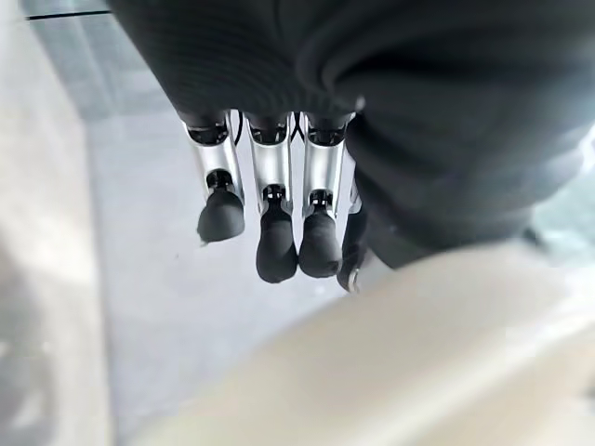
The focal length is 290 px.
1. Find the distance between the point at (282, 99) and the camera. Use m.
0.067
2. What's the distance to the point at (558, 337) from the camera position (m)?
0.056
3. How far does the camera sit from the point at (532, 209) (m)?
0.062
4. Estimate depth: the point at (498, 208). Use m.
0.065
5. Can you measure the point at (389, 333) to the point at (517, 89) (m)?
0.047
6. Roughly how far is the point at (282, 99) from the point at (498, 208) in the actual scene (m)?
0.055
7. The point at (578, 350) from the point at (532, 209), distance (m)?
0.029
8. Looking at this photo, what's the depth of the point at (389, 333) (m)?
0.061
